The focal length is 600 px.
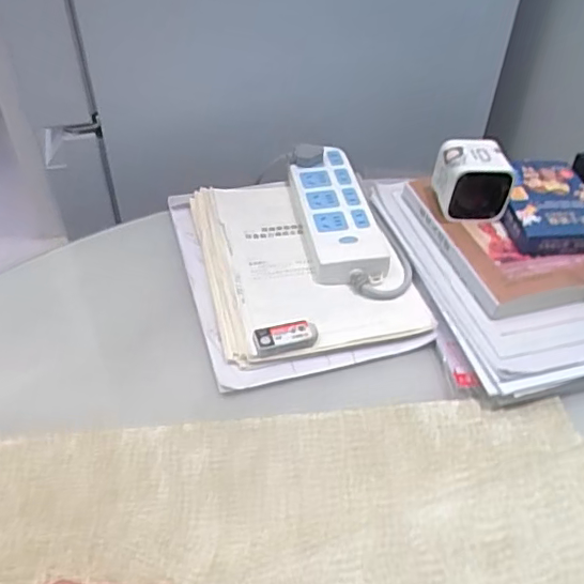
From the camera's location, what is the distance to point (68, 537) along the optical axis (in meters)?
0.43

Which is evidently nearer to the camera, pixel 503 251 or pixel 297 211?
pixel 503 251

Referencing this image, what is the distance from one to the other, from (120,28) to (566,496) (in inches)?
26.73

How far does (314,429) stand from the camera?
49.8 cm

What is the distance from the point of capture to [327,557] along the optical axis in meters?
0.39

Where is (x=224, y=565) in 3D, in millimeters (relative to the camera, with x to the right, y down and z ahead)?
(-47, 190, 416)

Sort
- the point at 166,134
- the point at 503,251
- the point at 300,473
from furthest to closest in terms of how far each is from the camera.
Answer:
the point at 166,134 → the point at 503,251 → the point at 300,473

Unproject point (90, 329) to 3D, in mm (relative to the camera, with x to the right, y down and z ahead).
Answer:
(-210, 39, 622)

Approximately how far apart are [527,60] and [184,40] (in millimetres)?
511

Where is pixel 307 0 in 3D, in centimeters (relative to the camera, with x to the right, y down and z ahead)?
(1.3, -23.6, 48.4)

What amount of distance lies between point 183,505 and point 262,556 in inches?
2.86

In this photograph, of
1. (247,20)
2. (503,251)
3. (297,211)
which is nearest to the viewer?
(247,20)

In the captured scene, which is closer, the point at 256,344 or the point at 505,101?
the point at 256,344

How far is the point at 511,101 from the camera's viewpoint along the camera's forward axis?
0.93m

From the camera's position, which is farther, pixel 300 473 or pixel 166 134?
pixel 166 134

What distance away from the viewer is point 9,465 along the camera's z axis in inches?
18.46

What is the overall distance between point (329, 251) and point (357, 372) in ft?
0.44

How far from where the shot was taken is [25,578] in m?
0.41

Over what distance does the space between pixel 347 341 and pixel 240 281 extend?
135 mm

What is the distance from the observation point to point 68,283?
2.148 ft

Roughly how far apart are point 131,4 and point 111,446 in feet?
1.52

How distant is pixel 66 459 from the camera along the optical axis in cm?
47.4

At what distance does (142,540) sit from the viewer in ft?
1.41
